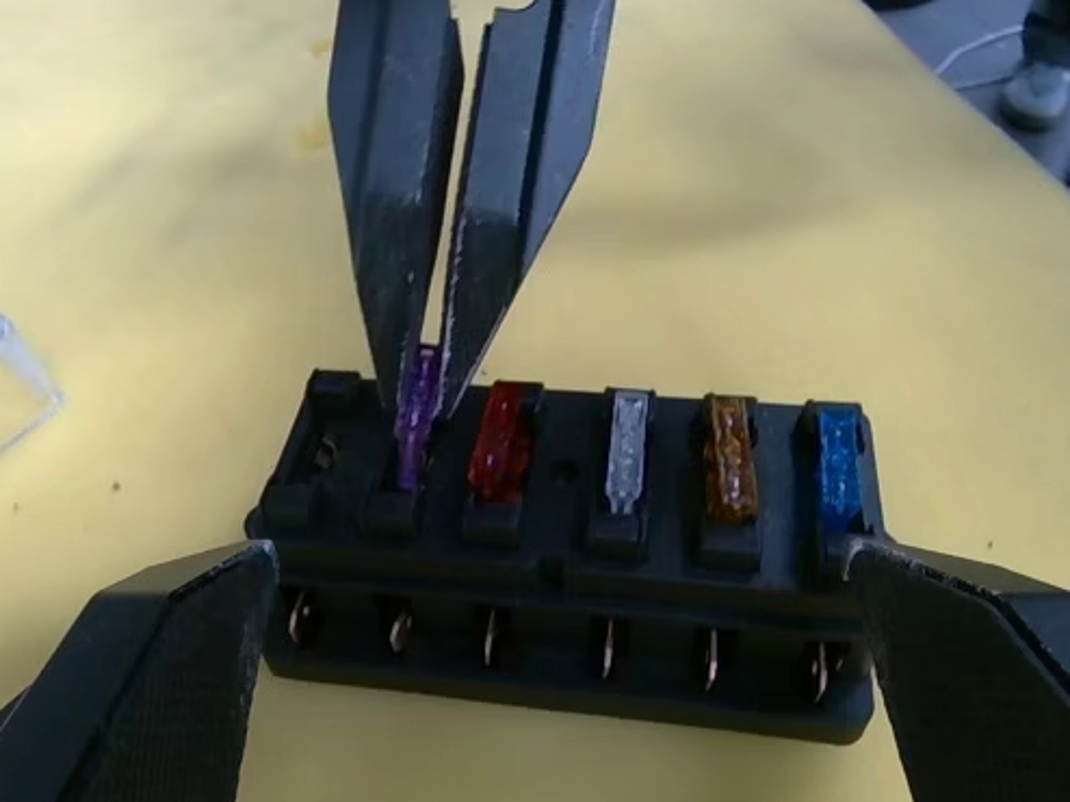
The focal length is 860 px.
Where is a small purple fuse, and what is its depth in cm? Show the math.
Location: (421, 399)
Edges: (400, 486), (432, 345)
Apparent size = √((432 − 400)² + (486 − 345)²) = 145 px
True size ≈ 2.1 cm
Depth = focal length × true size ÷ apparent size = 860 × 2.1 ÷ 145 = 12.5 cm
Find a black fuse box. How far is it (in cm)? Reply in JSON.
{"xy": [546, 599], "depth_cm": 12.2}
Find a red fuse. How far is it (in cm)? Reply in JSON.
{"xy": [497, 469], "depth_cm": 12.1}
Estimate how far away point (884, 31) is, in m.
0.252
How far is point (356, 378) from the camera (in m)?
0.137
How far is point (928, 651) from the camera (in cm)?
8.3
